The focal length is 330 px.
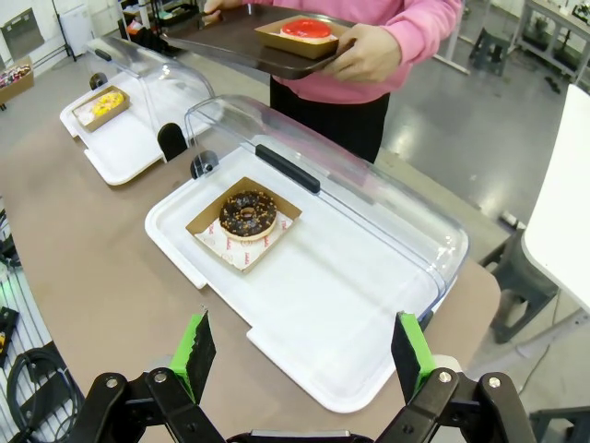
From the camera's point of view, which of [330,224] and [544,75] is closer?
[330,224]

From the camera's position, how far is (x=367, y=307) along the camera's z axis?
0.468m

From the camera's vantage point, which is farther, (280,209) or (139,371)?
(280,209)

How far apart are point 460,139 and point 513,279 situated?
1344mm

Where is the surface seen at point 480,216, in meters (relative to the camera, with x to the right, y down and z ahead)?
(1.056, -0.072, 1.709)

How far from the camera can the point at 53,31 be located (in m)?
2.374

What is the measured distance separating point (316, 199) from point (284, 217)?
0.072m

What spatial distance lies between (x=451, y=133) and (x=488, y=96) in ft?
2.793

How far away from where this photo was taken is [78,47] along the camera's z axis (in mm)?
2677

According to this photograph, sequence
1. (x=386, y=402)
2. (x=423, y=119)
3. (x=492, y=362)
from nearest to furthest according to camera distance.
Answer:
(x=386, y=402) < (x=492, y=362) < (x=423, y=119)

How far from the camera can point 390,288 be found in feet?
1.593

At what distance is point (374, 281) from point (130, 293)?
1.264ft

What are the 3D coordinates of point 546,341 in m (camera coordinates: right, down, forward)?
(0.688, 0.307, 0.697)

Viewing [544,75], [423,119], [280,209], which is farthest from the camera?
[544,75]

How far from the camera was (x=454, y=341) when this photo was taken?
44.2cm

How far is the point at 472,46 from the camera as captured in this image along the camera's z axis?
10.047ft

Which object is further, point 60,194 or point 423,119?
point 423,119

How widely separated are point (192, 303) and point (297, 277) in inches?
6.46

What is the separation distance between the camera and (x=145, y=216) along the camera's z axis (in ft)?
1.869

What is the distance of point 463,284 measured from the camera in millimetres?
495

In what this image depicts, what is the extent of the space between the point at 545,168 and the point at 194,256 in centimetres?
253.8

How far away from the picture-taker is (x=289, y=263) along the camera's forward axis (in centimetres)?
51.2

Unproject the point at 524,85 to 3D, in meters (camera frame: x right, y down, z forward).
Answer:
(2.364, -1.487, 2.657)
